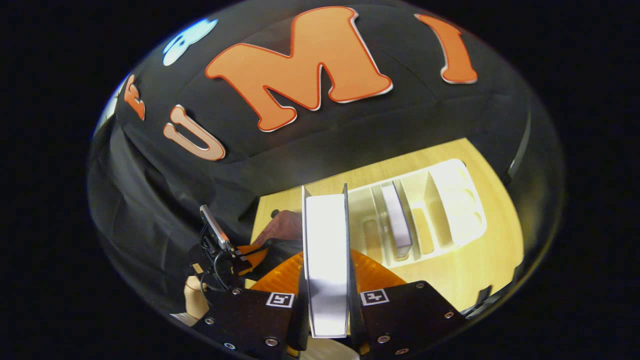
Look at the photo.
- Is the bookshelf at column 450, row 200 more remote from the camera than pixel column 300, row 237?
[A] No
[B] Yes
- [A]
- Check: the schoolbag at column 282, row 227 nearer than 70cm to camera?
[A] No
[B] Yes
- [B]
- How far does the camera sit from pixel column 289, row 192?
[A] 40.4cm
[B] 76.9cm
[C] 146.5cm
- [B]
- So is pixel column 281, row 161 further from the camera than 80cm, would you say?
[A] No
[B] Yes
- [A]
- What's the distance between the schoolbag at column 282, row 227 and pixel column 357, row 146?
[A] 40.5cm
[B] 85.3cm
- [A]
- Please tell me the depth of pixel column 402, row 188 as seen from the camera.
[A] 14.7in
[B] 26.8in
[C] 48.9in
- [A]
